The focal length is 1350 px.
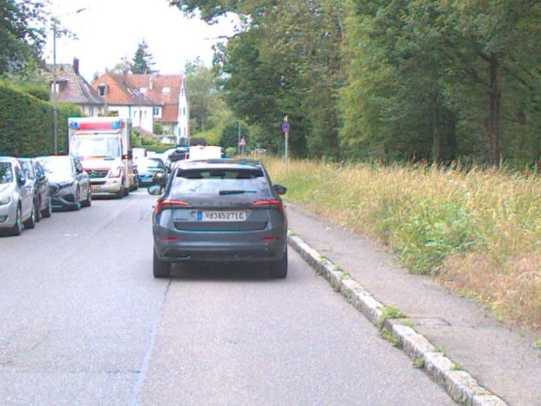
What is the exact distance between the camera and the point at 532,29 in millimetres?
23962

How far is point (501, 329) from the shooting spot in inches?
452

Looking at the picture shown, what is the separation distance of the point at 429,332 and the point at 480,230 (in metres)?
5.17

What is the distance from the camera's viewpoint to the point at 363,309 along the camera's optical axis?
45.5 ft

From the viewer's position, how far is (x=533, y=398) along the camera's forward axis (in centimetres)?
810

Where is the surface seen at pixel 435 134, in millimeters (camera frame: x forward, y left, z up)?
(46301, -5634, 2221)

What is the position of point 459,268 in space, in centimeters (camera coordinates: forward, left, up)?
(1524, -211, -69)

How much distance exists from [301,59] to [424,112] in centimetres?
1474

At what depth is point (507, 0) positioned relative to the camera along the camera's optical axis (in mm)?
23106

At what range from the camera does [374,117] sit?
159ft

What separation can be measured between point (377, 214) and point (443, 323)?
12.8 meters

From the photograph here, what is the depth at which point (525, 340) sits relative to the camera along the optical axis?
35.0 ft

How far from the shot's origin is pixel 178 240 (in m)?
16.2

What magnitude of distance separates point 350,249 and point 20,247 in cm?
601

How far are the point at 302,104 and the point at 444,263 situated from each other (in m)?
51.3

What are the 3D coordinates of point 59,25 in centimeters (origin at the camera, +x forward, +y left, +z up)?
(3675, 578, 462)

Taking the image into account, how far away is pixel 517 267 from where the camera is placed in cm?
1326

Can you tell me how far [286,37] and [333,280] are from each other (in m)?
50.3
